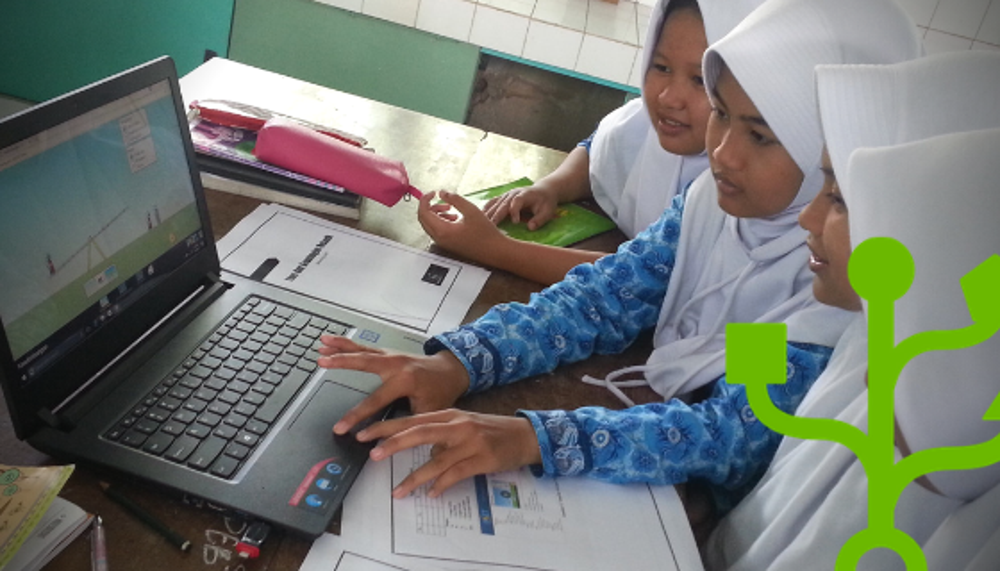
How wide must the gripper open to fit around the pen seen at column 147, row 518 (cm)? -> 0.8
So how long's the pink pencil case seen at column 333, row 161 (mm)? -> 196
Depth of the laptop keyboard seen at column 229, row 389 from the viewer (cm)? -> 91.3
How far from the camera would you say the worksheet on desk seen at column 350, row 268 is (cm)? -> 115.3
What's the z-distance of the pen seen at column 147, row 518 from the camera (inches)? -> 32.0
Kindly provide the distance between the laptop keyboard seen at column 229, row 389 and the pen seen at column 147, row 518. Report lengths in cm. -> 13.7
